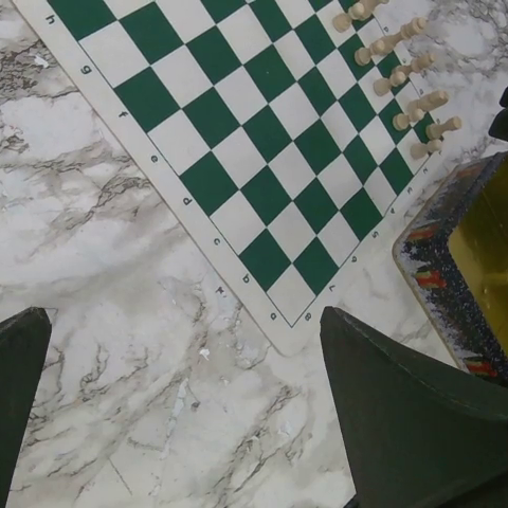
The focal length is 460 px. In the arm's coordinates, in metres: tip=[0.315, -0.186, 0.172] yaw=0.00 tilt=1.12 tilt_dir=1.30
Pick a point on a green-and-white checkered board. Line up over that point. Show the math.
Green-and-white checkered board: pixel (224, 84)
Spot straight below the gripper: (71, 330)
Offset right in the image ≈ 0.107 m
Offset up in the image ≈ 0.191 m
Image right, in the arm's axes = (cos(yaw), sin(yaw)) = (cos(0.00), sin(0.00)) = (1.000, 0.000)
Image up, in the arm's axes = (-sin(yaw), cos(yaw)) = (0.000, 1.000)
Move = offset right · image right + offset up · image up = 0.107 · (1.000, 0.000) + 0.191 · (0.000, 1.000) = (0.107, 0.191) m
Target = tip + move = (0.315, -0.186) + (0.107, 0.191) = (0.422, 0.005) m
Distance to move = √(0.107² + 0.191²) = 0.219 m
Already lined up (within 0.02 m)? 0.219 ≥ 0.02, so no
